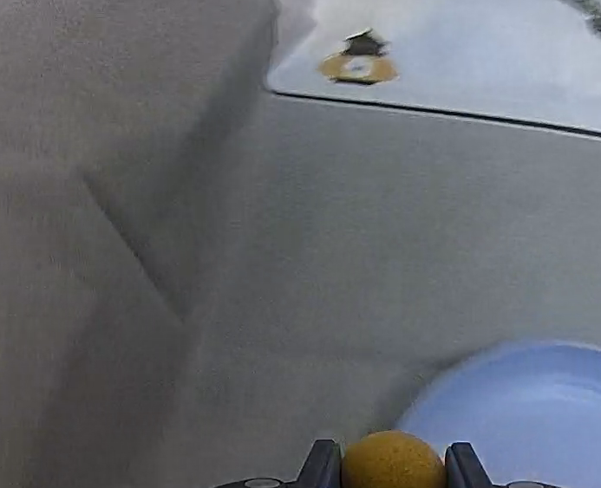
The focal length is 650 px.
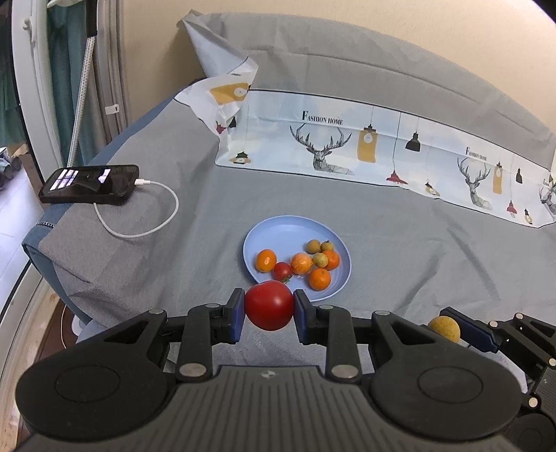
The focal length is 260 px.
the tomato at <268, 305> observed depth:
5.1 in.
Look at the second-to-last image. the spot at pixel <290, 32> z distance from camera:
19.3 in.
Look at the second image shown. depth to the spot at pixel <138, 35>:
26.7 in.
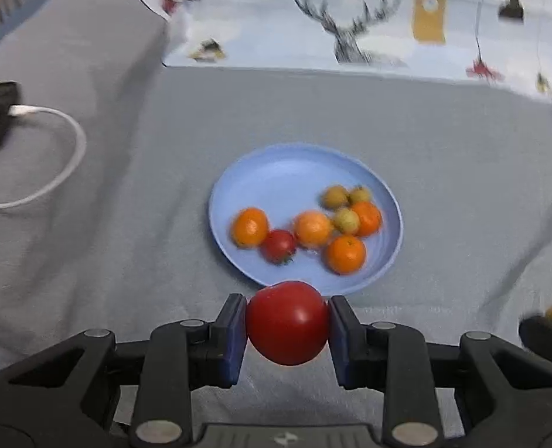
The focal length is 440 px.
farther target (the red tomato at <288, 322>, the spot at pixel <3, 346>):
The spot at pixel <3, 346>.
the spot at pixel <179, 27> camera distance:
25.8 in.
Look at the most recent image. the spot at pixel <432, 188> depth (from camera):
19.7 in.
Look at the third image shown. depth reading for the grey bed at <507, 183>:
20.1 in.
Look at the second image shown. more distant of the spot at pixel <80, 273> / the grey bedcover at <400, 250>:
The grey bedcover at <400, 250>.
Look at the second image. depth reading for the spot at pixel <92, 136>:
27.9 in.
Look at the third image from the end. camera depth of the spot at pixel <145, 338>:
11.6 in.
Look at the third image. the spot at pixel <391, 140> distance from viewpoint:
21.6 in.
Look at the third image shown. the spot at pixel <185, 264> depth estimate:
16.2 in.
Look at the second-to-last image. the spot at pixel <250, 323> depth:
14.5 in.
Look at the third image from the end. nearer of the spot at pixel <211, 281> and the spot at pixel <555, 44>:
The spot at pixel <211, 281>.
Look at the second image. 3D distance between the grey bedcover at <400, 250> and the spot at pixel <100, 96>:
39.7 in.
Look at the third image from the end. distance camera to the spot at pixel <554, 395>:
12.2 in.
